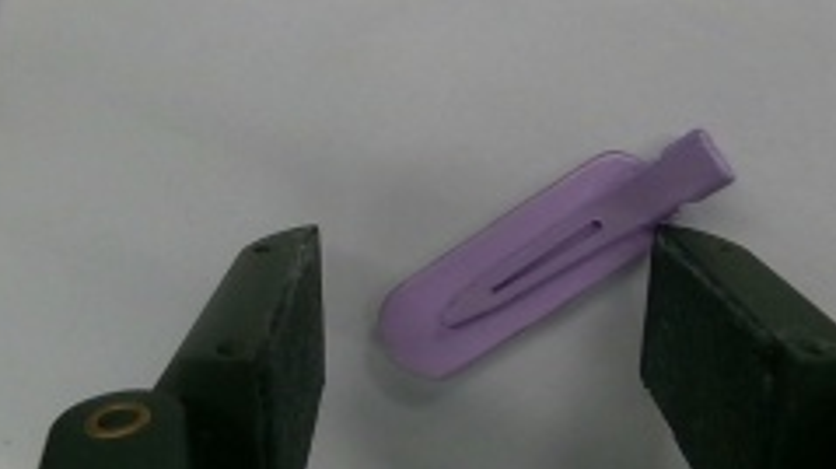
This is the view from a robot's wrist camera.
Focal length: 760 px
Would you mind estimating how wide the purple clip located at (571,236) is? ~15 mm
Estimate the actual length of the purple clip located at (571,236). ~51 mm
Tell me the distance between the camera and the purple clip located at (571,236). ~106 mm
